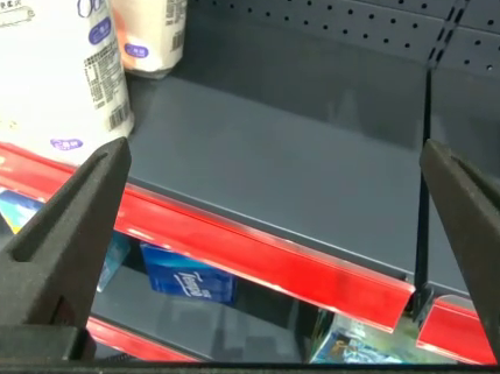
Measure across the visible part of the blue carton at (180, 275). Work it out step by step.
Actual size ≈ 14.7 cm
Endpoints: (146, 265), (233, 291)
Size in the image = sqrt((233 - 146)^2 + (291 - 265)^2) = 91 px
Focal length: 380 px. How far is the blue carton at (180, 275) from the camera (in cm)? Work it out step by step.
Distance = focal length * actual size / size in the image = 380 * 14.7 / 91 = 61.4 cm
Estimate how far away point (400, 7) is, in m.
0.43
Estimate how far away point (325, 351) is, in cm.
50.8
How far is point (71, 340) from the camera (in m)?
0.06
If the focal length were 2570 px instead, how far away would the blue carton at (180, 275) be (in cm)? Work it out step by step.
Distance = focal length * actual size / size in the image = 2570 * 14.7 / 91 = 415.2 cm
